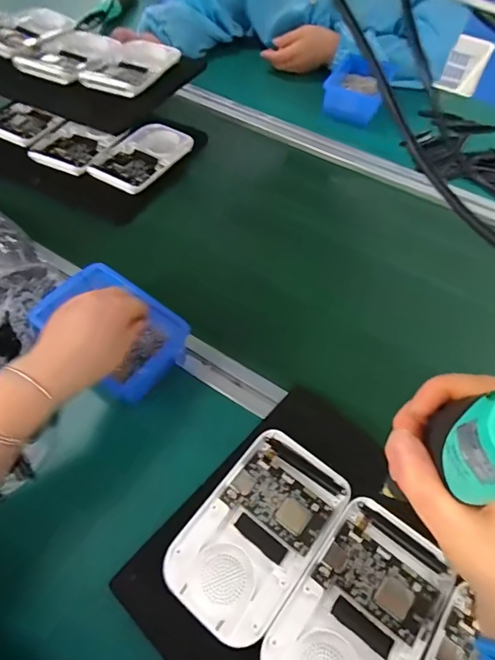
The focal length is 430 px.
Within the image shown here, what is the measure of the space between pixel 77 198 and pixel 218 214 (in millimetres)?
201

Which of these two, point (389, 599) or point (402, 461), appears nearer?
point (402, 461)

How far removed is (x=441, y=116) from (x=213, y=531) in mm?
761

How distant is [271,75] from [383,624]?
0.899 m

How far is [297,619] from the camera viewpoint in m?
0.333

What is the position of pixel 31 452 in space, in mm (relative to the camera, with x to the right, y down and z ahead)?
(-205, 116, 411)

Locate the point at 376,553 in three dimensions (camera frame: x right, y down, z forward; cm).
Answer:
(10.8, 18.6, 36.2)

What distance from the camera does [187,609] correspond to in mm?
334

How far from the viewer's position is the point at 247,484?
39.0 cm

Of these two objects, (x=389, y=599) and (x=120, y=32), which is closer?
(x=389, y=599)

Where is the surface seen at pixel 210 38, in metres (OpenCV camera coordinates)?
(-0.075, -0.601, 0.893)

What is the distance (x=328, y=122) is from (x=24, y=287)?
562mm

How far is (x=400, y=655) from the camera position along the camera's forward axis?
1.064 feet

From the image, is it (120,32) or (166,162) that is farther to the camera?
(120,32)

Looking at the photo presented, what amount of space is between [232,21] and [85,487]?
928mm

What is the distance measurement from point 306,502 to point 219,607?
10.7 centimetres

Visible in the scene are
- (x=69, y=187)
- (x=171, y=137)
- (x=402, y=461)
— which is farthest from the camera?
(x=171, y=137)

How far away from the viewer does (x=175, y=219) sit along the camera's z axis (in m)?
0.610

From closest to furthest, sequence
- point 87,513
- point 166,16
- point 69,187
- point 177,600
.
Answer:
point 177,600 < point 87,513 < point 69,187 < point 166,16

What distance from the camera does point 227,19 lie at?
0.881 meters

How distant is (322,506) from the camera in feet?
1.249

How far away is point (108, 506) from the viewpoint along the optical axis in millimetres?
410

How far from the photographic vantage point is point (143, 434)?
0.439 meters
